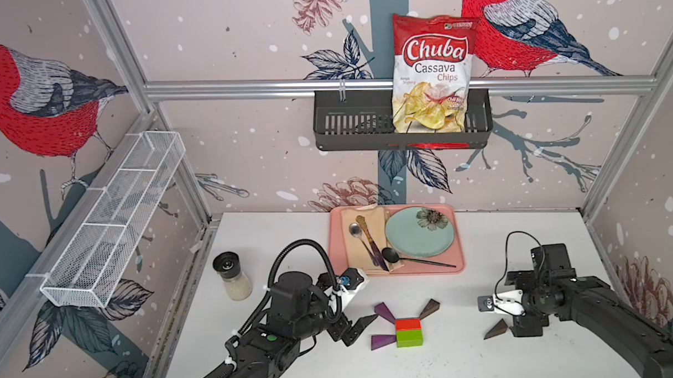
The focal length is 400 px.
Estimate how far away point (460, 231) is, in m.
1.179
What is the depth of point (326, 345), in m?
0.762
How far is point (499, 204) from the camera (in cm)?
125.7
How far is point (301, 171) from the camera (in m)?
1.177
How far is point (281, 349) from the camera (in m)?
0.614
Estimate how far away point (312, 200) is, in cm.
123.5
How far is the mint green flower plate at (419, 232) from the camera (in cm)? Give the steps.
Edges: (384, 232), (454, 232)
Actual size ≈ 20.3 cm
Size in the image = 454 − 384 = 70 px
Depth = focal length × actual size / size in the image = 400 × 20.3 / 70 = 116.0 cm
